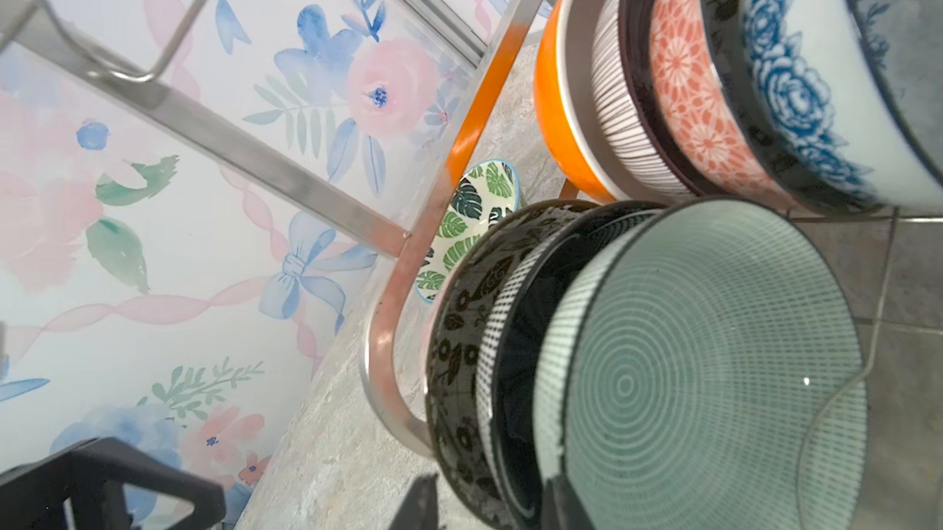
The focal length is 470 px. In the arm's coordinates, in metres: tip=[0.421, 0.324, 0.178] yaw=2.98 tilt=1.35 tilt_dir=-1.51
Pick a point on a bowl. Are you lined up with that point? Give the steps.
Bowl: at (858, 23)
Going straight down, the gripper lands at: (484, 502)
Gap right in the picture: about 0.103 m
Gap up in the picture: about 0.078 m
Picture right, in the arm's axes = (cos(yaw), sin(yaw)) = (cos(2.98), sin(2.98)) = (-0.987, 0.161)
Picture up, in the arm's axes = (-sin(yaw), cos(yaw)) = (-0.161, -0.987)
Move = gap right * picture right + gap up * picture up = 0.103 * (-0.987, 0.161) + 0.078 * (-0.161, -0.987) = (-0.114, -0.060) m
New position = tip + move = (0.421, 0.324) + (-0.114, -0.060) = (0.307, 0.264) m
Distance to move = sqrt((-0.114)^2 + (-0.060)^2) = 0.129 m
Lined up (within 0.02 m)? 0.129 >= 0.02, so no
